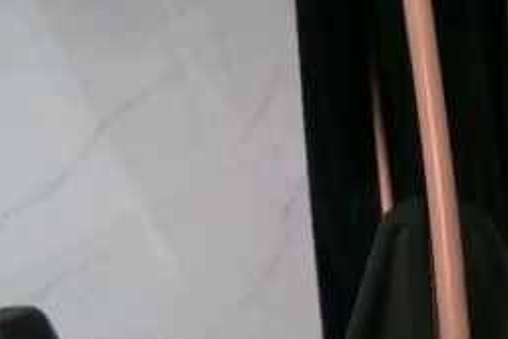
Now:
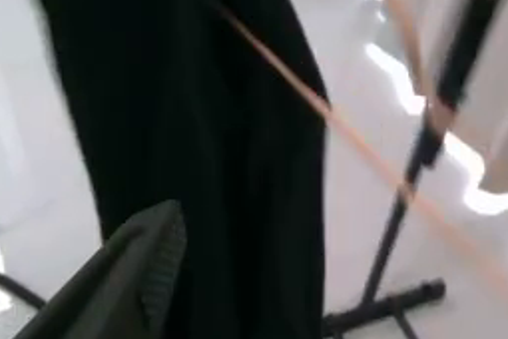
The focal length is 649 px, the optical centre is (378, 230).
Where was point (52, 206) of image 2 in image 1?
[219, 332]
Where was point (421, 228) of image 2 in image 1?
out of view
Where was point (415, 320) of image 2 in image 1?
out of view
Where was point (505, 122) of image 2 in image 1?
out of view
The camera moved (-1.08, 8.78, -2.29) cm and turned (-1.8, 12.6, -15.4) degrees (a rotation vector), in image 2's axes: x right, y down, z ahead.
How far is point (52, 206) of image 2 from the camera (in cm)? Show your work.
Match in image 1: (219, 332)
Lens distortion: small
With the camera's turn undone = (219, 332) rotated by (1.8, -12.6, 15.4) degrees = (38, 250)
Parallax in y = 250 - 206 = 44 px
Pixels from centre = 250 - 230 = 20 px
Depth = (focal length · move down - pixels from centre · move ahead) / parallax = (649 · 8.78 - 20 · (-2.29)) / 44 = (5698.22 - (-45.8)) / 44 = 5744.02 / 44 = 130.5 cm
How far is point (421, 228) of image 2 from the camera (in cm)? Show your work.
Match in image 1: out of view, so can't triangulate
Estimated depth ≈ 149.7 cm
